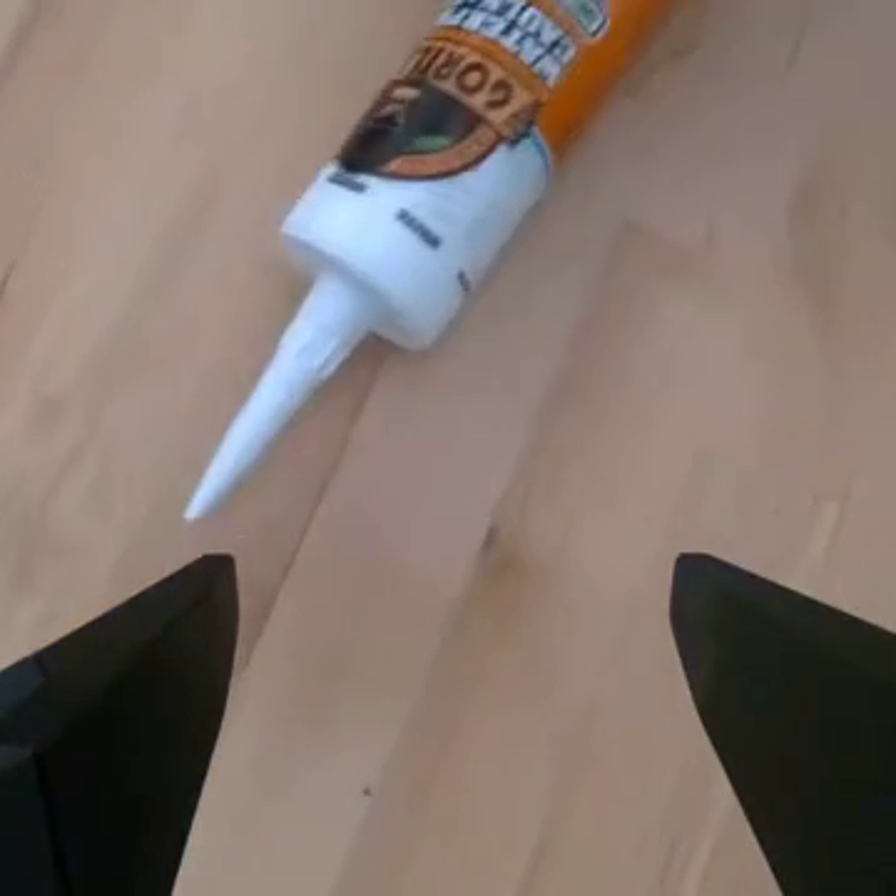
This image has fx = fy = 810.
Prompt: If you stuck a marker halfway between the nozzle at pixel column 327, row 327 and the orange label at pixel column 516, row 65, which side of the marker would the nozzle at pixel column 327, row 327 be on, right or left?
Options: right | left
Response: left

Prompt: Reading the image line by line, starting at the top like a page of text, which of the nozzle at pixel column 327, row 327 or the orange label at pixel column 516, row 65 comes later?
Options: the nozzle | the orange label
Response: the nozzle

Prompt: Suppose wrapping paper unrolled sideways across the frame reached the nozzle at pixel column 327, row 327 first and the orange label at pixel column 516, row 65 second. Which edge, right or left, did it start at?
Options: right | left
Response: left

